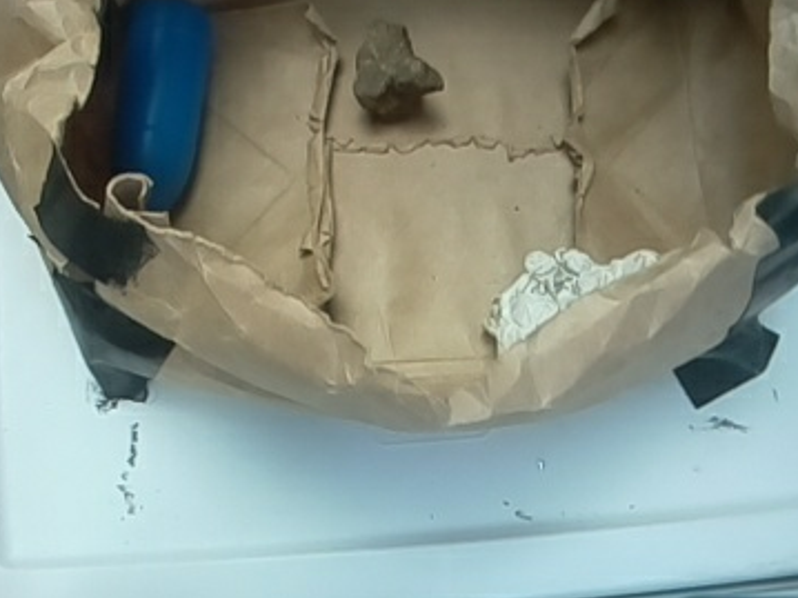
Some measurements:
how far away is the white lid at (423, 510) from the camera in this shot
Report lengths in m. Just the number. 0.297
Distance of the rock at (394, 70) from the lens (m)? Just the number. 0.290
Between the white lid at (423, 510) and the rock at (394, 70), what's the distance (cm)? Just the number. 17.7
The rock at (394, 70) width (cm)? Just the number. 2.9
